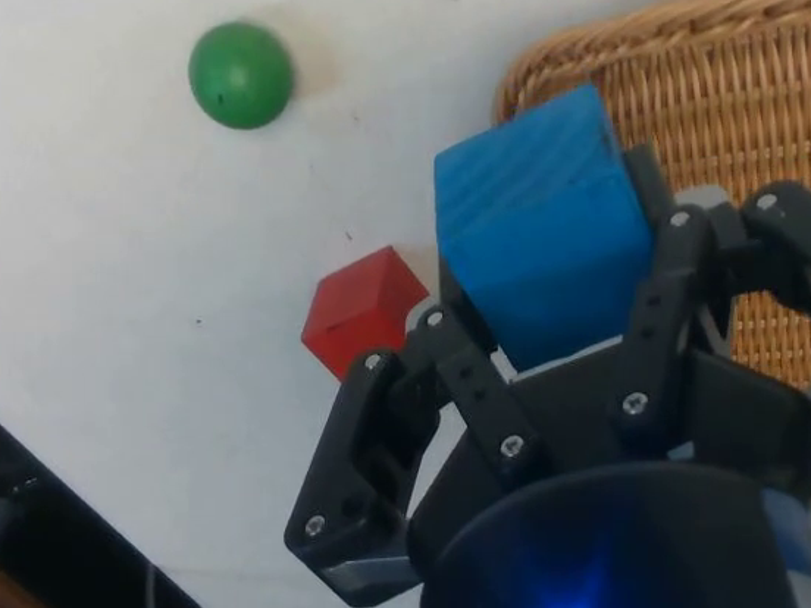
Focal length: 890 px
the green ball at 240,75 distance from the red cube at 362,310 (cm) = 12.3
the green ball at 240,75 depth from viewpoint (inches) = 14.5
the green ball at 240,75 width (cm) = 4.3
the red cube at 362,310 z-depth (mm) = 436
